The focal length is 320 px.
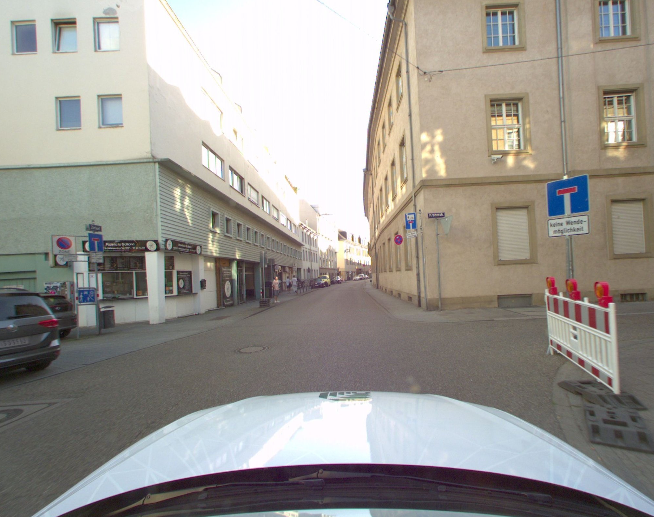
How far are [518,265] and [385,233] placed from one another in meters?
11.9

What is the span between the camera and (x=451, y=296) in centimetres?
1195

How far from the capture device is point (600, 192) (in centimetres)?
1156

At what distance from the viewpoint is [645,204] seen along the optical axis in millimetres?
11527

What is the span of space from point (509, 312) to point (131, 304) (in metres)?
14.7

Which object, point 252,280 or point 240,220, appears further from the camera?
point 252,280

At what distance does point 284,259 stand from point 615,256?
2898 cm

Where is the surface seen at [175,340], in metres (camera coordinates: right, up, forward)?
(-4.00, -2.16, 8.45)

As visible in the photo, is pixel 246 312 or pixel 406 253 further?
pixel 406 253

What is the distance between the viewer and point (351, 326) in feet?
29.4

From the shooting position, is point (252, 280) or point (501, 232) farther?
point (252, 280)

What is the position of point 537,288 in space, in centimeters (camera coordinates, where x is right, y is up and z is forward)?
(807, -112, 1170)

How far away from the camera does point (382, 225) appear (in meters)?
24.5

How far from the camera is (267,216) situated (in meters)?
30.2

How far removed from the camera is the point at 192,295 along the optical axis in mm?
15891

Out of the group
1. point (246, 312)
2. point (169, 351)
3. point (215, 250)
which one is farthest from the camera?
point (215, 250)

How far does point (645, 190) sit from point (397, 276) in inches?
437

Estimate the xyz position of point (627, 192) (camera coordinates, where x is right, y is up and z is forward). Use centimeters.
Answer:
(1132, 245, 1152)

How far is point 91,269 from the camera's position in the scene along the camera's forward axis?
506 inches

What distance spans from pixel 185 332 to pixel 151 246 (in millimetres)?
4276

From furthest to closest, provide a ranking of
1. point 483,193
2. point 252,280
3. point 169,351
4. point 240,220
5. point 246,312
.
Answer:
point 252,280
point 240,220
point 246,312
point 483,193
point 169,351

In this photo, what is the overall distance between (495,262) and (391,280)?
9762 millimetres

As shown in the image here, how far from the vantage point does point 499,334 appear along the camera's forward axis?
22.6 ft
